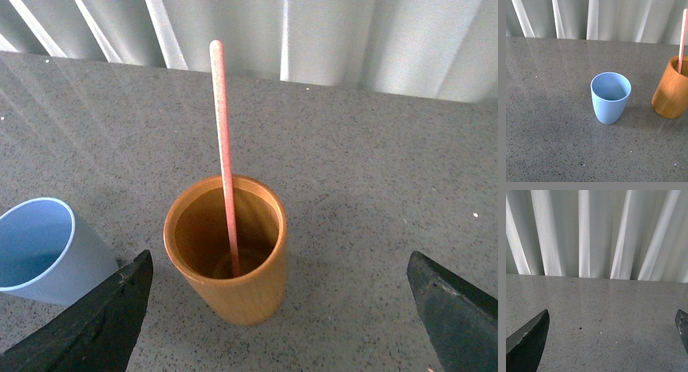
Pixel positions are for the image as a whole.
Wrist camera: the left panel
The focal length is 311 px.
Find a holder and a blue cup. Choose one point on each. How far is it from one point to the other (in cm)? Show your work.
Holder: pixel (233, 298), depth ≈ 20.4 cm
Blue cup: pixel (43, 256), depth ≈ 29.7 cm
Difference in the image plane ≈ 18.9 cm
Depth difference = 29.7 - 20.4 = 9.3 cm
Distance = sqrt(difference in the image plane^2 + depth difference^2) = sqrt(18.9^2 + 9.3^2) = 21.1 cm
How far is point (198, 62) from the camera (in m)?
0.508
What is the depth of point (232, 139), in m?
0.425
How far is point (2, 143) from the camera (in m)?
0.475
